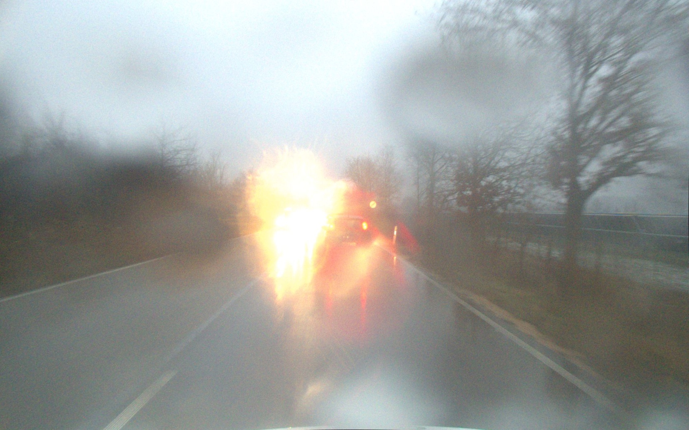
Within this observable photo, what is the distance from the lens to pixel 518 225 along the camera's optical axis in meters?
22.5

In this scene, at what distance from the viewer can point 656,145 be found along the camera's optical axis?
14.7 meters

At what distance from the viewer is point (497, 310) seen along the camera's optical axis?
9.73 meters

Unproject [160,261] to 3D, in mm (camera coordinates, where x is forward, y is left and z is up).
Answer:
(17938, 5855, -1470)

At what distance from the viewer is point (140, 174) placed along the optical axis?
105ft

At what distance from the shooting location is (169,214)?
35.2 metres

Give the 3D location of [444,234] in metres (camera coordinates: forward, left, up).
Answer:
(35.78, -5.83, -1.36)

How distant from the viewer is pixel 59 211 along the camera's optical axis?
21355 mm

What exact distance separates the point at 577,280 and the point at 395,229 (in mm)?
15334

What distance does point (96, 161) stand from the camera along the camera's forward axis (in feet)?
82.6

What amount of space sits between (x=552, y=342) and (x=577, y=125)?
826cm

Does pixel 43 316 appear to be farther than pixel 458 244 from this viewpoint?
No

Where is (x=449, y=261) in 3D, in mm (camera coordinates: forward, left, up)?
(19430, -3344, -1584)

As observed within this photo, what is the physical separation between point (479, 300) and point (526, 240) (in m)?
12.1

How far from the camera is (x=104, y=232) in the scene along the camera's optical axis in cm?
2337

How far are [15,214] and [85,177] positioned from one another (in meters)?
6.09

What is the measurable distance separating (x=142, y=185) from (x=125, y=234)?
6.12 m

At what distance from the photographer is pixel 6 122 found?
18427mm

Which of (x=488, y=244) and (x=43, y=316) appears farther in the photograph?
(x=488, y=244)

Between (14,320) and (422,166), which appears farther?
(422,166)

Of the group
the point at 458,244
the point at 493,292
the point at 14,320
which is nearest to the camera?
the point at 14,320

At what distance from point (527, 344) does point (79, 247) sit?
1723 centimetres

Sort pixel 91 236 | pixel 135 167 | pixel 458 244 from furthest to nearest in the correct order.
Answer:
1. pixel 458 244
2. pixel 135 167
3. pixel 91 236
